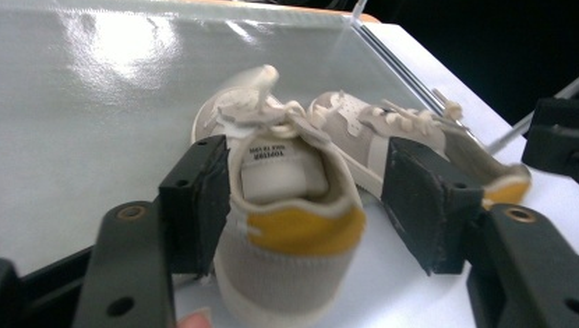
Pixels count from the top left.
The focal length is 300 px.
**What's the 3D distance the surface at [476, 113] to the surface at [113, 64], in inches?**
16.4in

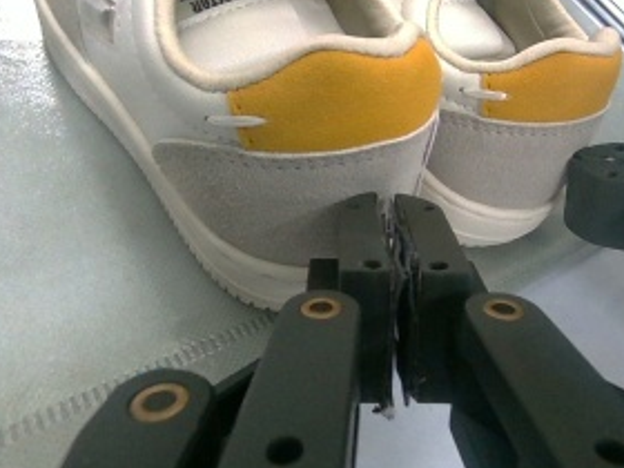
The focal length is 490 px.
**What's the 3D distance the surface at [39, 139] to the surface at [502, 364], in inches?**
5.6in

